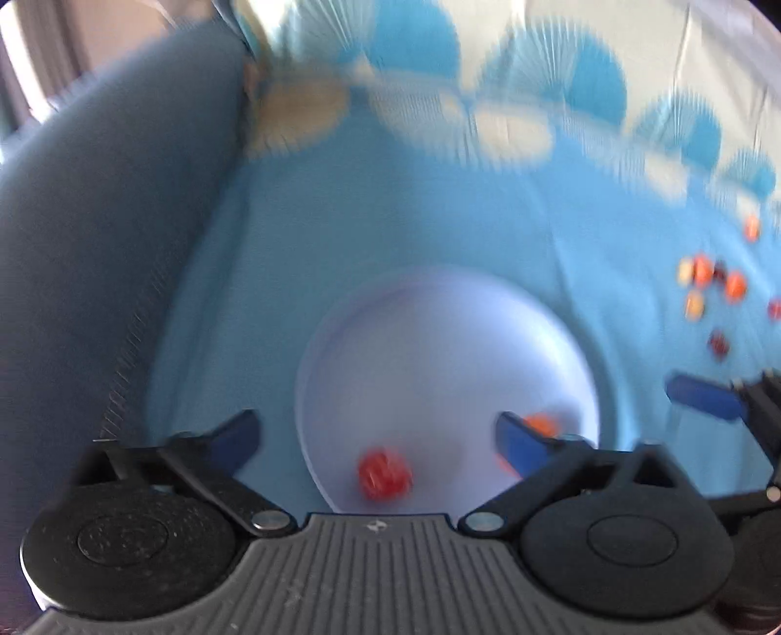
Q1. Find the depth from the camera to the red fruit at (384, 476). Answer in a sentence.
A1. The distance between the lens and the red fruit at (384, 476) is 7.3 inches.

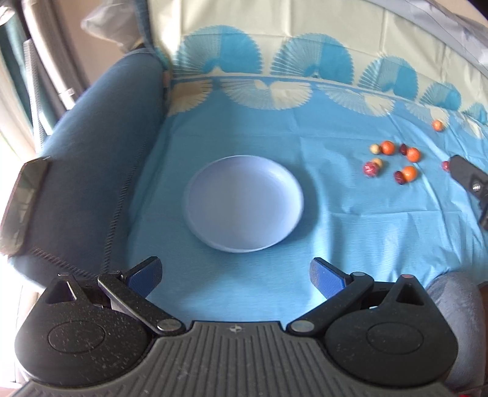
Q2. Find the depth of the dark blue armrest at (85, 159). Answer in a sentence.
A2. The distance between the lens and the dark blue armrest at (85, 159) is 11.6 inches.

